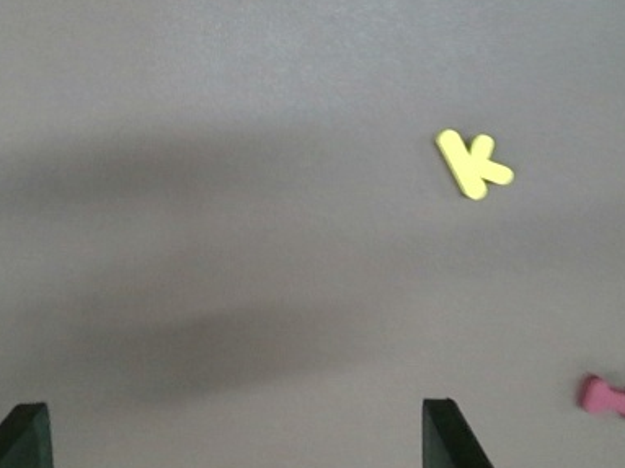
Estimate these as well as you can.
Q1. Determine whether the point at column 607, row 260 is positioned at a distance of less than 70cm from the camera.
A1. yes

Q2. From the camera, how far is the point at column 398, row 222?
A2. 28.8cm

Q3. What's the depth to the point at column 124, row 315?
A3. 28.4cm

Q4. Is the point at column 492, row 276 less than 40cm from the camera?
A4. yes

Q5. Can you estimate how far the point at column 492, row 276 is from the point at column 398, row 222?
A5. 5.1cm

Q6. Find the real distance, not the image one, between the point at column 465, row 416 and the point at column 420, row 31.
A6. 18.1cm

